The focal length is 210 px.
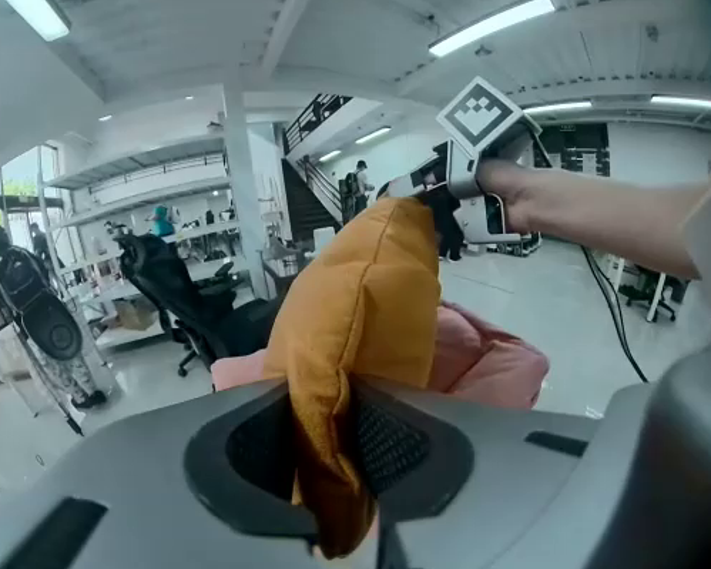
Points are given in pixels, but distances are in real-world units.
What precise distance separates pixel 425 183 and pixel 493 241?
0.09 m

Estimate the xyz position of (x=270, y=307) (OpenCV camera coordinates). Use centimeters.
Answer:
(-42.1, 11.9, 101.1)

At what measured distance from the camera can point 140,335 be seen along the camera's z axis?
1462 millimetres

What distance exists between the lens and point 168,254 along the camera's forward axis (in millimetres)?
866

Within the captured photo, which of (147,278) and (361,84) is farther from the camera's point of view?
(361,84)

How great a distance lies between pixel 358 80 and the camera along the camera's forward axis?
2301 millimetres

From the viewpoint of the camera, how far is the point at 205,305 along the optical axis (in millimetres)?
1193

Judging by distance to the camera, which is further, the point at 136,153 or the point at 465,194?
the point at 136,153

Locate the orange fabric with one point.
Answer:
(364,315)

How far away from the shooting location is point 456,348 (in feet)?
1.23

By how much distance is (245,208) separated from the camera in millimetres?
2094

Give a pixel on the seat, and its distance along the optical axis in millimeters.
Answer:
(492, 358), 333 millimeters

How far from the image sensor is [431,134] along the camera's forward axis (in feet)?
11.36

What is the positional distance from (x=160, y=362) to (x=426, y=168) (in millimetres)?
2305

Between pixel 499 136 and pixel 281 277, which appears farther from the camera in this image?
pixel 281 277

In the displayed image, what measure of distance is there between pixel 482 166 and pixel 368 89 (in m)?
3.50

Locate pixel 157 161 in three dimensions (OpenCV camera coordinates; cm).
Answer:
(-203.9, -127.3, 145.3)

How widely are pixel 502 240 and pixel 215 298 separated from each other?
157.4 centimetres

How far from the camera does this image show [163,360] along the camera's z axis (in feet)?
4.71
